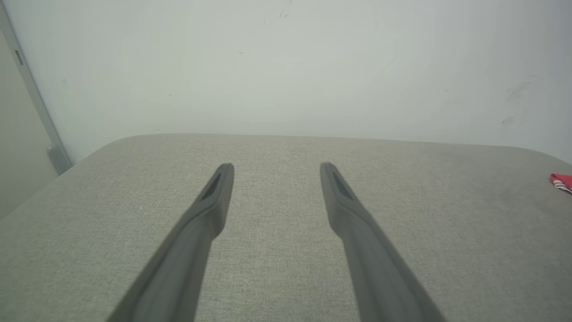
Question: By what amount is pixel x=203, y=66 deeper than pixel x=191, y=215?
Answer: about 52.5cm

Question: Roughly how much farther back than pixel x=44, y=208 is pixel x=373, y=99?
Answer: about 35.5cm

Question: Tell me the distance between the camera and pixel x=87, y=101.
Answer: about 64.9cm

